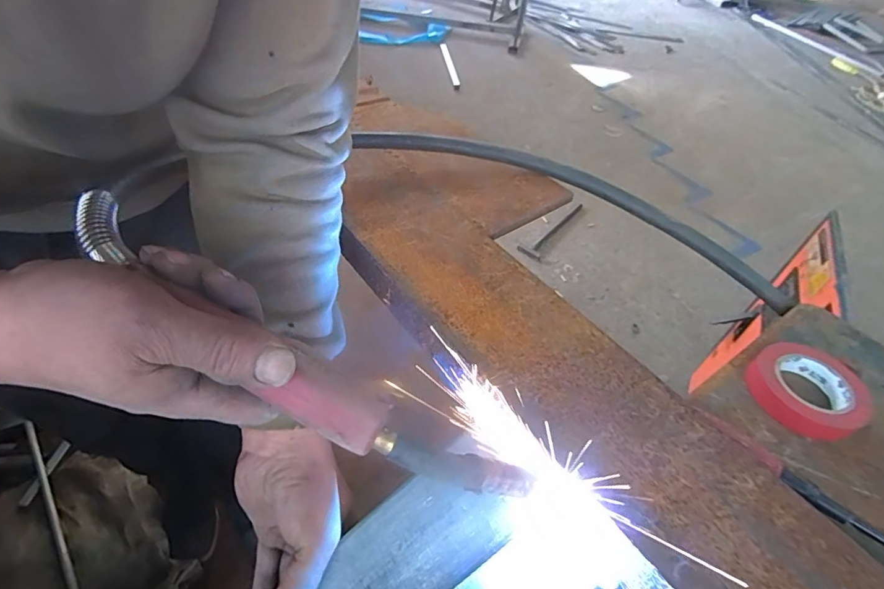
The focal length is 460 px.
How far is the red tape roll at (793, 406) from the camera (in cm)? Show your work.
Edge pixels: (754, 358), (865, 426)
Real size ≈ 9.9 cm
Size in the image = sqrt((865 - 754)^2 + (426 - 358)^2) = 130 px
Depth = focal length * real size / size in the image = 460 * 9.9 / 130 = 35.0 cm
